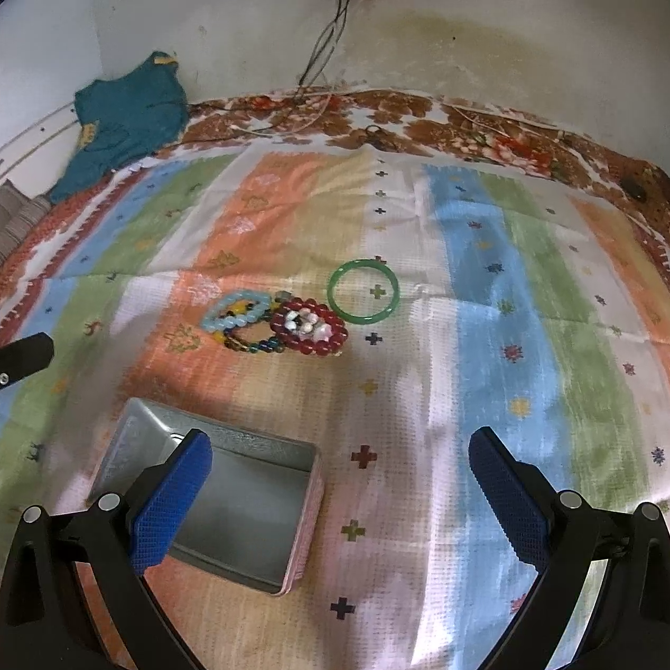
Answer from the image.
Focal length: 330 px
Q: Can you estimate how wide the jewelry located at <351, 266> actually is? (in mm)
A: 74
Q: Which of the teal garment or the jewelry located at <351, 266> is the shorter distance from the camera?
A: jewelry
